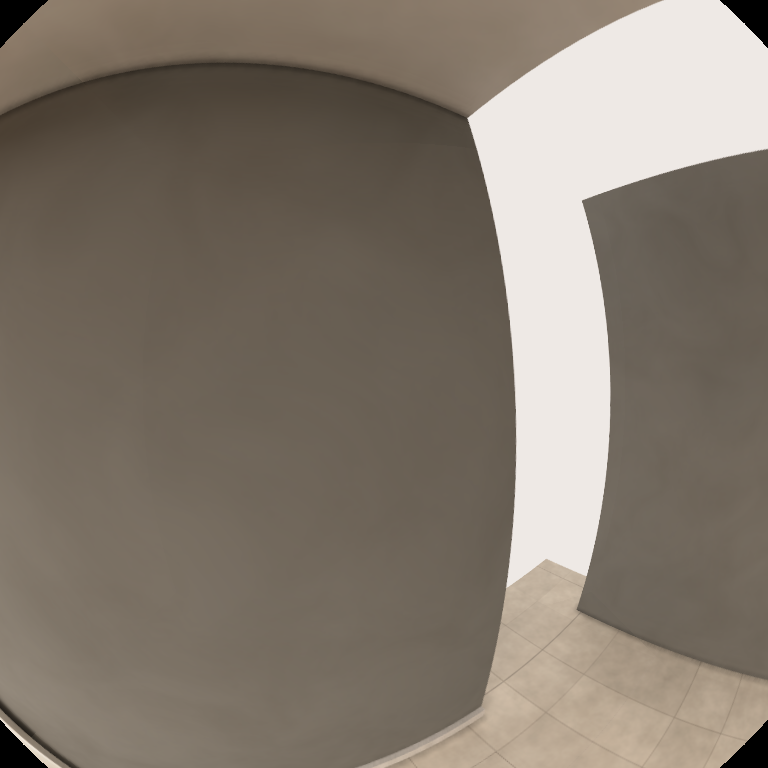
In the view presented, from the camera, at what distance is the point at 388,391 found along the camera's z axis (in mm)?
585

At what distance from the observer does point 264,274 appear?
473 mm

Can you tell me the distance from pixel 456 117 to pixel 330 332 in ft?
2.653

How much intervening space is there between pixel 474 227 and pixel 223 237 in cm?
58.4

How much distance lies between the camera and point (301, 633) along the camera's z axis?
1.639 ft

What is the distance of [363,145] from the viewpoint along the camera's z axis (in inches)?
21.47

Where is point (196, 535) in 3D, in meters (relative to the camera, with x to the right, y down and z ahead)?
(-0.325, 0.263, 0.420)

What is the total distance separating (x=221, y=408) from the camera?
447 millimetres

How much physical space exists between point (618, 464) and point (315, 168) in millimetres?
1835

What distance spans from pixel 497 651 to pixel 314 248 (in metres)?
2.196

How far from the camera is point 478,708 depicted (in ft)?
2.783

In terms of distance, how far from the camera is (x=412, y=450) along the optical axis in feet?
2.009

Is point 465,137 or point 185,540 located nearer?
point 185,540

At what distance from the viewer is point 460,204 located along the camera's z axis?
669 mm

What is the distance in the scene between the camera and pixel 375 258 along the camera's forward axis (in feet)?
1.859

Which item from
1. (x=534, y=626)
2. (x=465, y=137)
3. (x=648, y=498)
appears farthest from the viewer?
(x=534, y=626)

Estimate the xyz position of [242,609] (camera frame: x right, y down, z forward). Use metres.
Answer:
(-0.279, 0.445, 0.447)

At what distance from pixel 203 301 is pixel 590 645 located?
242.2 centimetres

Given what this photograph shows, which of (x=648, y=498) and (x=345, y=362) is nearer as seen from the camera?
(x=345, y=362)

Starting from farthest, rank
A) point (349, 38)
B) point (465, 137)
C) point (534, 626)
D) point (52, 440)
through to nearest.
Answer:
point (534, 626), point (465, 137), point (349, 38), point (52, 440)

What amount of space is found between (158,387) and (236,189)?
372 millimetres

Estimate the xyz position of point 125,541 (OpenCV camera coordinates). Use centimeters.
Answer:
(-45.5, 27.7, 35.4)

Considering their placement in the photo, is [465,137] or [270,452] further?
[465,137]
